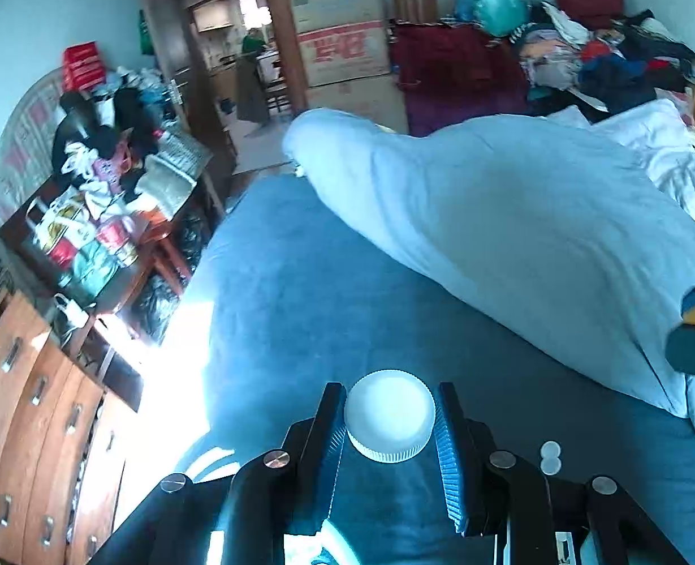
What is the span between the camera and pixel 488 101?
4.109ft

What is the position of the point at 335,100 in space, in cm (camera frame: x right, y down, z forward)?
(-7.4, -82.6, 142.7)

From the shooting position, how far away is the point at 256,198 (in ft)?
3.921

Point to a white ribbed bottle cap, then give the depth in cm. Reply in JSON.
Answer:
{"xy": [389, 422], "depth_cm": 10.9}

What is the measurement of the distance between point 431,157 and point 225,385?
0.799 m

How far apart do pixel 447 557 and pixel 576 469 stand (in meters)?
0.246

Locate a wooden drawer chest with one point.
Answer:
[29,433]

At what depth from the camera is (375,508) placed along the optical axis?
43.6 centimetres

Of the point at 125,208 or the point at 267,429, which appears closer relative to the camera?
the point at 267,429

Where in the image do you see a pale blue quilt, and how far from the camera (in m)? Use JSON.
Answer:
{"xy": [498, 218], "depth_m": 0.762}

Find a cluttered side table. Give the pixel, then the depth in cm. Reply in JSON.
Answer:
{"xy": [102, 230], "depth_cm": 118.7}

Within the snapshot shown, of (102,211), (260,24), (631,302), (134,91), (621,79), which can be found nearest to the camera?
(631,302)

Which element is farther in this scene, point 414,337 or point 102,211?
point 102,211

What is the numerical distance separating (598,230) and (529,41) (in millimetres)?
1161

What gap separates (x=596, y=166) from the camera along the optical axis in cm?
80.7

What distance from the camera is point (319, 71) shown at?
139.5 cm

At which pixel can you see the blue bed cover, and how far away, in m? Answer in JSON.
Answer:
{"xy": [294, 292], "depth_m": 0.808}

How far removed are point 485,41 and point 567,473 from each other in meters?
1.631

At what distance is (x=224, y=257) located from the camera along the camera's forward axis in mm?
972

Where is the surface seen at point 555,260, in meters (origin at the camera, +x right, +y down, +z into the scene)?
(0.431, -0.052, 0.632)

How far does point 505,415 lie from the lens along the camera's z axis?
499 mm

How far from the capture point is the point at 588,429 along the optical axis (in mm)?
436
